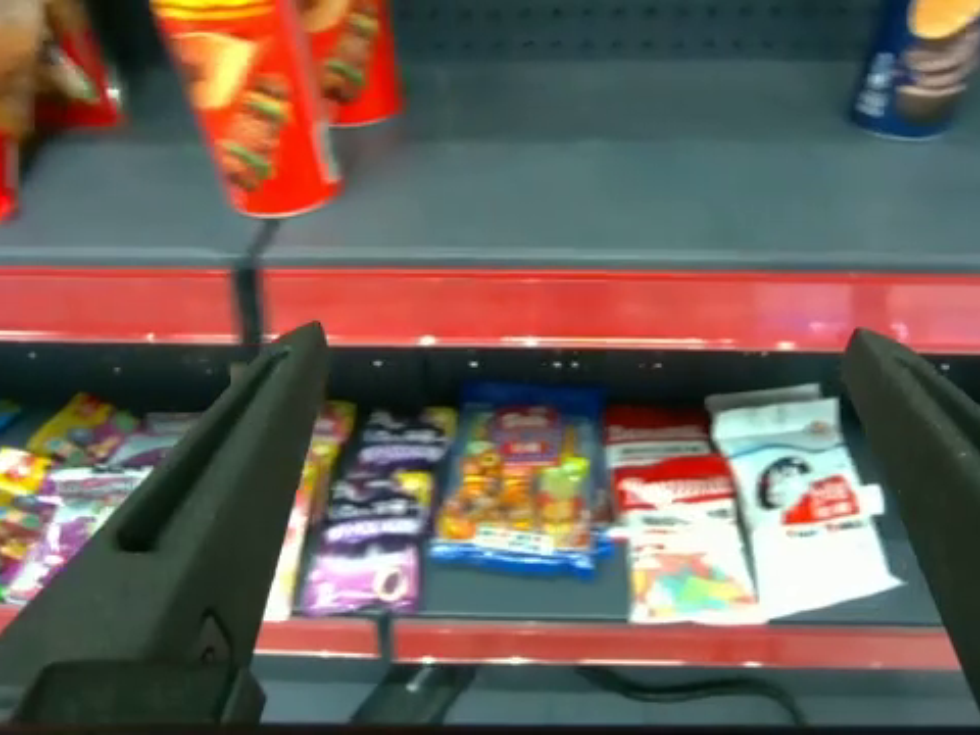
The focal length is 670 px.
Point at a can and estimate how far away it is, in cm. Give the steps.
Pixel: (929, 47)
Opposite edges: (872, 46), (969, 78)
Size in the image = √((969 - 872)² + (78 - 46)²) = 102 px
Actual size ≈ 6.1 cm
Distance = focal length · actual size / size in the image = 670 · 6.1 / 102 = 40.1 cm
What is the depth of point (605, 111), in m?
0.481
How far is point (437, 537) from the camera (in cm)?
66.8
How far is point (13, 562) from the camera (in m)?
0.701
